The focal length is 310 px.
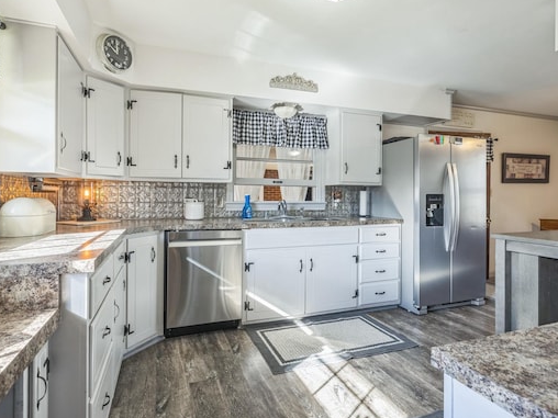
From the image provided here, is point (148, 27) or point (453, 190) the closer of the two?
point (148, 27)

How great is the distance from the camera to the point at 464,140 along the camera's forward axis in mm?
3377

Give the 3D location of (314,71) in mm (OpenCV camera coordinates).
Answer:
(354, -1382, 3137)

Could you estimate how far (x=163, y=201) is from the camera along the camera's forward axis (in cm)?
310

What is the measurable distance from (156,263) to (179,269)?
185mm

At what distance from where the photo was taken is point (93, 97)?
236 cm

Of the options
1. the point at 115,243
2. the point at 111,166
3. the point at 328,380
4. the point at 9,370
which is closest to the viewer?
the point at 9,370

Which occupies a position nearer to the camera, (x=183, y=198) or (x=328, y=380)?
(x=328, y=380)

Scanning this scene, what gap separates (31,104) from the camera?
178 centimetres

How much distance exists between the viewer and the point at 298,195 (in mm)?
3706

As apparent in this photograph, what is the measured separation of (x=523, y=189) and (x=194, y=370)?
5282mm

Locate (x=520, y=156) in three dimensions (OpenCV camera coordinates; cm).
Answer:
(362, -80, 484)

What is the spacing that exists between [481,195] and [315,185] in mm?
1776

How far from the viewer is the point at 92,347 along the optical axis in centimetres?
125

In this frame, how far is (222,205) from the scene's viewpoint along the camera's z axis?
332 cm

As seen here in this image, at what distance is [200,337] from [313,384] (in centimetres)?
106

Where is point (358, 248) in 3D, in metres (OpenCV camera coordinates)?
(0.80, 0.40, 3.24)

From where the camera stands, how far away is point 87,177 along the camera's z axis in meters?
2.33

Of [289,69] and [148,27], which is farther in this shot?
[289,69]

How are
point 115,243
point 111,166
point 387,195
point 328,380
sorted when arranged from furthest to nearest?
point 387,195 → point 111,166 → point 328,380 → point 115,243

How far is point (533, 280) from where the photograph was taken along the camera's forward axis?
1887mm

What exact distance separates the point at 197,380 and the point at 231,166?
1794mm

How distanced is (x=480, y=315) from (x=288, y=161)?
2542 mm
